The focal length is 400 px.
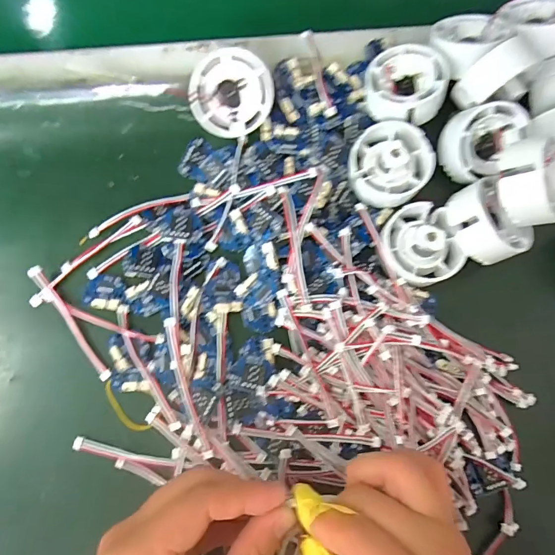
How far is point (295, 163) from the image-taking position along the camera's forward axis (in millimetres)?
290

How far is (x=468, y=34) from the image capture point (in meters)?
0.295

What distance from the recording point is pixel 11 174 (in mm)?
296

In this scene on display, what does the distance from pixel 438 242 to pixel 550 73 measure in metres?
0.147

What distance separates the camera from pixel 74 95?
293 mm

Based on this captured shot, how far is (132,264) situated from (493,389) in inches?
10.02

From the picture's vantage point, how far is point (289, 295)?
0.264 meters

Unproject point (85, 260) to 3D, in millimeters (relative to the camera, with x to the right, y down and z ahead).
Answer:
(-135, -12, 278)

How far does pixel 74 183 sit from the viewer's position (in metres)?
0.295

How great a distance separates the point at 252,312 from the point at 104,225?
0.123 meters

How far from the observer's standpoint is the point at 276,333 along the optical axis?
10.50 inches

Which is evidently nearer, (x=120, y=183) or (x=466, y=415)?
(x=466, y=415)

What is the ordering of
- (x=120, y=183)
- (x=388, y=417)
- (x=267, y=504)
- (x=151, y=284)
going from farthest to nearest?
(x=120, y=183)
(x=151, y=284)
(x=388, y=417)
(x=267, y=504)

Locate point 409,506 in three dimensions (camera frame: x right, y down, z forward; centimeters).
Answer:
(5.9, 10.3, 17.7)

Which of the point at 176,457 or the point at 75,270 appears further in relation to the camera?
the point at 75,270

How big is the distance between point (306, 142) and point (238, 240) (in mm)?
88

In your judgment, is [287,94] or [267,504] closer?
[267,504]

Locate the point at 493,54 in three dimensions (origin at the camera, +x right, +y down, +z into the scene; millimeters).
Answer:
(147, -152, 270)

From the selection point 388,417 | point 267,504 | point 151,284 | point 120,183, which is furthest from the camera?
point 120,183

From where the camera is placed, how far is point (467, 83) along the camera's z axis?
0.277m

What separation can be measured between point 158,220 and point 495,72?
0.829ft

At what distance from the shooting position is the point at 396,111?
278 millimetres

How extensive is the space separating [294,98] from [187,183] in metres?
0.103
